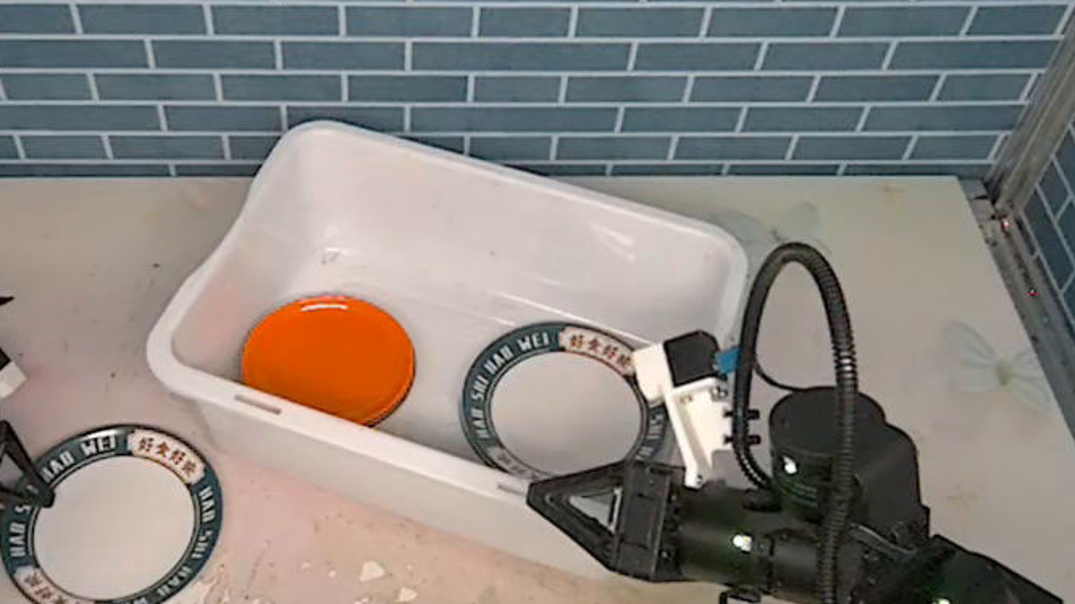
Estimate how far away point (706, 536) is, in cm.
66.4
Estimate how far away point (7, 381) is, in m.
0.988
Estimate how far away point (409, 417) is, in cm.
104.1
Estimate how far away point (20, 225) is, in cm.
121.8
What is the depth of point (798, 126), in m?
1.224
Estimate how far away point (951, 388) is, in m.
1.091
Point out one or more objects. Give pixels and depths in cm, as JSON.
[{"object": "orange plate", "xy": [347, 356], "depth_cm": 106.3}]
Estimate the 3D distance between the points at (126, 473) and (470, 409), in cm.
30.0
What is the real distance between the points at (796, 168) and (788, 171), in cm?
1.4
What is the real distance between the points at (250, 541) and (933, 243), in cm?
75.0
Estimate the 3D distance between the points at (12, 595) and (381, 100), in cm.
57.4
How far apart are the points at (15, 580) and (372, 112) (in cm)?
55.9
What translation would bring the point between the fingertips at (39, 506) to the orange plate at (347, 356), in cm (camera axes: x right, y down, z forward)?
25.1, -12.0, 8.2
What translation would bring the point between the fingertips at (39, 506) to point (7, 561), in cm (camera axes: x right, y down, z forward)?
-1.5, 3.8, -3.5
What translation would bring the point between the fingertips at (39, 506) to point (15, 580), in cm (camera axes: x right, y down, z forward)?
-0.7, 5.1, -4.1
